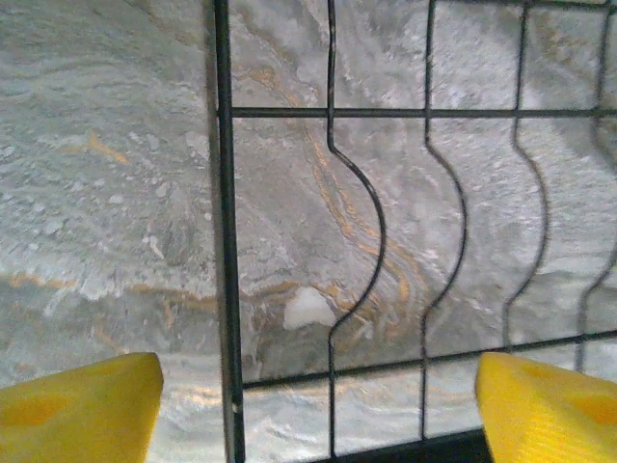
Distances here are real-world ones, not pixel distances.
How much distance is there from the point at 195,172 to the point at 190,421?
0.098 meters

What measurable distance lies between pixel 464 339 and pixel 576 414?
114 millimetres

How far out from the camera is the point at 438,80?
151mm

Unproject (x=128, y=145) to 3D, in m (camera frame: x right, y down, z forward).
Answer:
(-0.064, -0.030, 0.130)

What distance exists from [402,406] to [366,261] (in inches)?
2.78

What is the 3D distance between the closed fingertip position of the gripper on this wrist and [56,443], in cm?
5.4

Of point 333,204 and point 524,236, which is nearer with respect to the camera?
point 333,204

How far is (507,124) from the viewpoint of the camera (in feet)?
0.529

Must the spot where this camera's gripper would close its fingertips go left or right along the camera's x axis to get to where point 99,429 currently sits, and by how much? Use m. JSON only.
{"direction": "left", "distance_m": 0.041}

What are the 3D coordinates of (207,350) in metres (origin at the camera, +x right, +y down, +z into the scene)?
(-0.041, 0.046, 0.147)

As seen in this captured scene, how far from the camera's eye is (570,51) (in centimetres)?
16.3

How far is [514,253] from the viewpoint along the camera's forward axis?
171mm

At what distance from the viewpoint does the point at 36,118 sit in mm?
123

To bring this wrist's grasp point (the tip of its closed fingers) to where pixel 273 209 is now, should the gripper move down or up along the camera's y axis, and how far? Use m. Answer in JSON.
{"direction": "up", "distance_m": 0.044}

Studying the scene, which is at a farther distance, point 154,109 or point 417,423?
point 417,423

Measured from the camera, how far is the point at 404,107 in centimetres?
15.0

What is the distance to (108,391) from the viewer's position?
2.83 inches

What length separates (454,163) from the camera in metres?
0.158

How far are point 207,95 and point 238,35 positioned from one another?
2.4 centimetres

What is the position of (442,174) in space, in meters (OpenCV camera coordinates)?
(0.054, -0.024, 0.158)

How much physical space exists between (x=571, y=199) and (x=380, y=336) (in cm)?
11.0

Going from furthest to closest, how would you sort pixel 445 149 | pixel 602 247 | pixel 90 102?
pixel 602 247 → pixel 445 149 → pixel 90 102

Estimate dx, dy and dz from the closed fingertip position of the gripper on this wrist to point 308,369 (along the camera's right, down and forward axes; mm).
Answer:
(-3, 22, 64)

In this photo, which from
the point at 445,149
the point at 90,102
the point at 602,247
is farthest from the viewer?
the point at 602,247

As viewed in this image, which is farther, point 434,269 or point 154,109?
point 434,269

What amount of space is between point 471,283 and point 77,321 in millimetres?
160

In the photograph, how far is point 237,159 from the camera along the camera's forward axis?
0.139 metres
